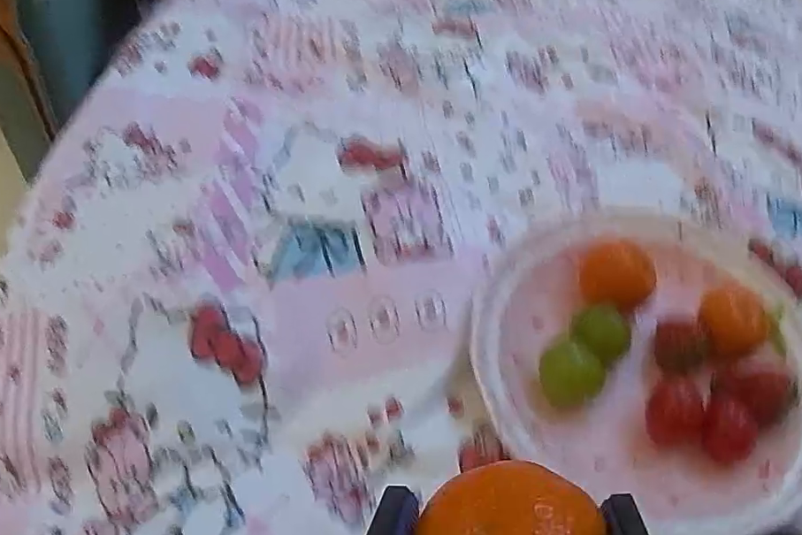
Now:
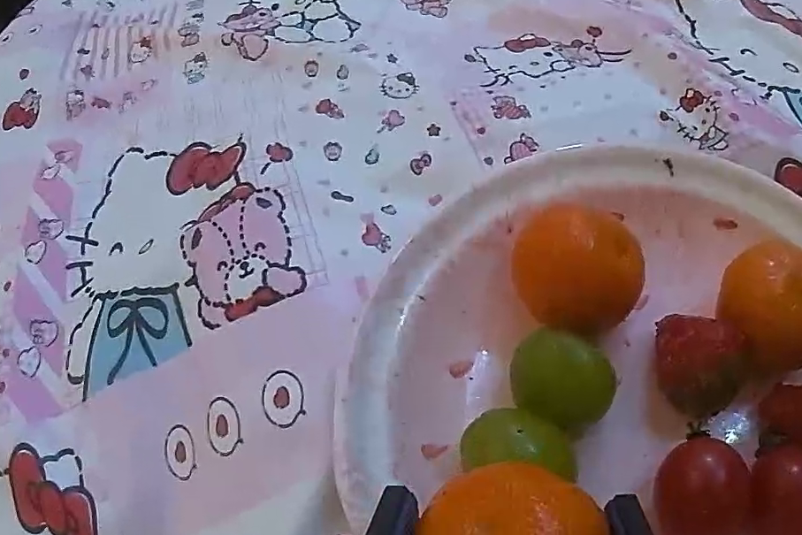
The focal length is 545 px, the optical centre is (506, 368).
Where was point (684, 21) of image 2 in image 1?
[708, 133]
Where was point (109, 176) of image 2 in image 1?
[286, 137]
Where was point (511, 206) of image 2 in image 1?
[582, 236]
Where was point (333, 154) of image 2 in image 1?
[467, 172]
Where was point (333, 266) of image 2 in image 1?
[469, 244]
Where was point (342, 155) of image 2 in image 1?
[473, 174]
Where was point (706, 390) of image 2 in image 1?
[683, 359]
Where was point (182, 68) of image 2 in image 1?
[345, 76]
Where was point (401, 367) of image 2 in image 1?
[508, 309]
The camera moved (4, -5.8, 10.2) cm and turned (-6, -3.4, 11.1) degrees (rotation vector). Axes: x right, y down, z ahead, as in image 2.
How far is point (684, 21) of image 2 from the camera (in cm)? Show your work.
Match in image 1: (708, 133)
Lens distortion: too large to triangulate
Estimated depth ≈ 24.6 cm
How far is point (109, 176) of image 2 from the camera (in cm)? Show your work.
Match in image 1: (286, 137)
Lens distortion: too large to triangulate
Estimated depth ≈ 20.0 cm
